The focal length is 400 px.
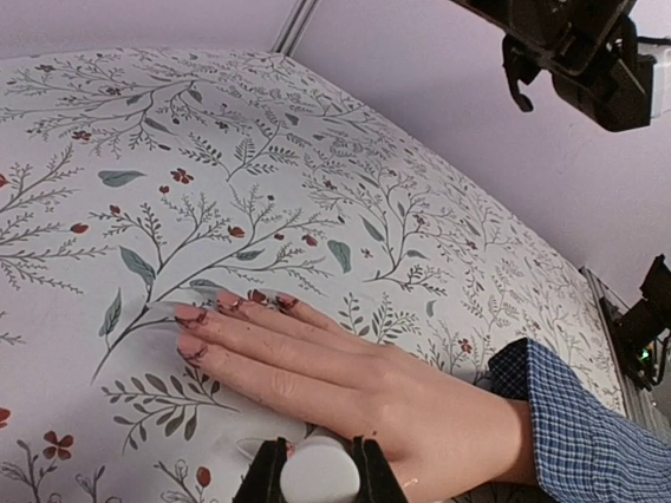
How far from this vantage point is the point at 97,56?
33.7 centimetres

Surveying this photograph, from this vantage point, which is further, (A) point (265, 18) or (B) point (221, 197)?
(A) point (265, 18)

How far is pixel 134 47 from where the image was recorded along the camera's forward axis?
39.7 cm

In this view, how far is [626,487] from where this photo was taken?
0.583 ft

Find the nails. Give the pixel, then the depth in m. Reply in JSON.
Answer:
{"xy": [191, 315], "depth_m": 0.157}

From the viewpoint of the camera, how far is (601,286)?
0.661 m

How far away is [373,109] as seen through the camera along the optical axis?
73.8 centimetres

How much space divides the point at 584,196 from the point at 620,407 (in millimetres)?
423

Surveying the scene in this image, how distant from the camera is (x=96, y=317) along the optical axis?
0.505ft

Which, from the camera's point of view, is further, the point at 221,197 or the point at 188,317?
the point at 221,197

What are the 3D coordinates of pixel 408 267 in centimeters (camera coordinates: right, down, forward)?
(5.9, 1.3, 32.3)

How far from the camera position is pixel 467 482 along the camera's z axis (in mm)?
159

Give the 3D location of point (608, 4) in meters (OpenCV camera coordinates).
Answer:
(0.135, -0.120, 0.140)

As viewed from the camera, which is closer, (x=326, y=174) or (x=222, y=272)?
(x=222, y=272)

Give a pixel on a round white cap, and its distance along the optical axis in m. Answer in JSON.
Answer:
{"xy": [321, 476], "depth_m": 0.072}

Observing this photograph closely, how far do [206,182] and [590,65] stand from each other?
28.8 cm

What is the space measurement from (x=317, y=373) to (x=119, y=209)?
5.67 inches

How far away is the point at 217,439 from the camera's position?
0.473ft

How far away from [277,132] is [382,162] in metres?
0.148
